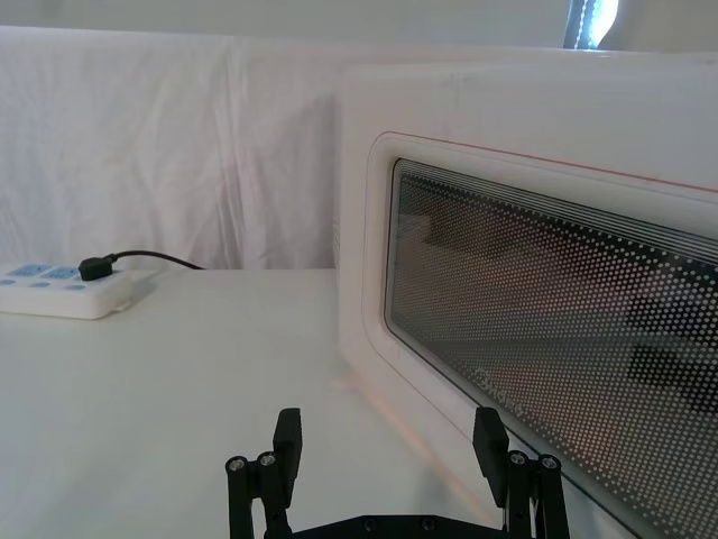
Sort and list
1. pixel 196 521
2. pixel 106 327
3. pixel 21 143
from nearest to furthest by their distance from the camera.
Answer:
pixel 196 521 → pixel 106 327 → pixel 21 143

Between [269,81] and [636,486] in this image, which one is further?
[269,81]

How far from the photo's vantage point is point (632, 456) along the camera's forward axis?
0.584 ft

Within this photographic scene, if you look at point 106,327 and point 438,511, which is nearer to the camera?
point 438,511

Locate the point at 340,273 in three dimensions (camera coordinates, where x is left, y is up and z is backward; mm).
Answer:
(18, -3, -371)

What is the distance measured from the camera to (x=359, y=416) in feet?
1.122

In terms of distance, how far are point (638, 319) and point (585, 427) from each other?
57mm

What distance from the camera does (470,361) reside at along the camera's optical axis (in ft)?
0.850

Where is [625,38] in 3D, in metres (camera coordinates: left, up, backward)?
(-0.515, 0.453, -0.863)

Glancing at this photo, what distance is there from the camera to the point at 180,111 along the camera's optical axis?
603 millimetres

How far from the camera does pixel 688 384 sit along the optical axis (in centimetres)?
15.8

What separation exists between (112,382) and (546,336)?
34.4 centimetres

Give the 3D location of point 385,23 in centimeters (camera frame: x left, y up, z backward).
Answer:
(-4.2, 46.1, -82.6)

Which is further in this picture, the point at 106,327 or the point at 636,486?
the point at 106,327

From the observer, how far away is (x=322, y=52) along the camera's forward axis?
0.599 meters

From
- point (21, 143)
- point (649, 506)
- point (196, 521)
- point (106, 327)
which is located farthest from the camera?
point (21, 143)

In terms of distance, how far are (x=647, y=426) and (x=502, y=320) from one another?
81 millimetres

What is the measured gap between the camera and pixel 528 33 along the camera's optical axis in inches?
33.48

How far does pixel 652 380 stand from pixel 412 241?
0.527ft

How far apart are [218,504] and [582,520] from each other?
0.198 meters

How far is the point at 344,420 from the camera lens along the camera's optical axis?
33.7cm

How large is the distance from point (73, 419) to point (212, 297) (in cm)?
22.5

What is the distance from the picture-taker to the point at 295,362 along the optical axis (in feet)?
1.345
